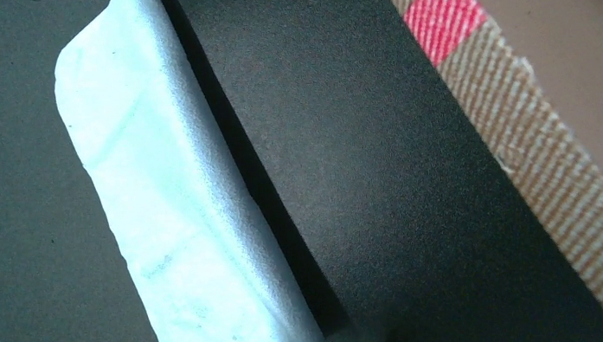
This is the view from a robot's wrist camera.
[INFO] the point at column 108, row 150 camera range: 0.141 m
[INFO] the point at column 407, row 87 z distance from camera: 0.101 m
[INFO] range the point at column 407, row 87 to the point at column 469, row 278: 0.053 m
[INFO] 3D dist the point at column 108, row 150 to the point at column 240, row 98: 0.059 m
